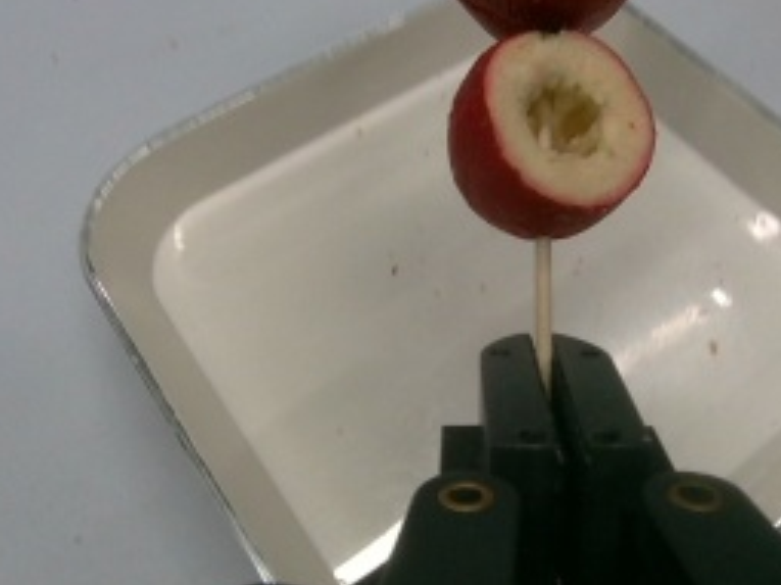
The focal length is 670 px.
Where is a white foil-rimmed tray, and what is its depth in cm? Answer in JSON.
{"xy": [307, 283], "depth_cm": 15.7}
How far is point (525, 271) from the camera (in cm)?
15.9
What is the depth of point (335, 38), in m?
0.20
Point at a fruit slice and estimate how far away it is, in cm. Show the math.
Position in the image: (552, 117)
Edges: (473, 206), (620, 59)
Size in pixels = √((620 - 473)² + (206 - 59)²) = 208 px
True size ≈ 2.6 cm
Distance from the camera = focal length · true size / size in pixels = 670 · 2.6 / 208 = 8.4 cm
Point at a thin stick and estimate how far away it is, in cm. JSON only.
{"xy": [543, 240], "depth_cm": 9.1}
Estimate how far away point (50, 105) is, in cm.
18.6
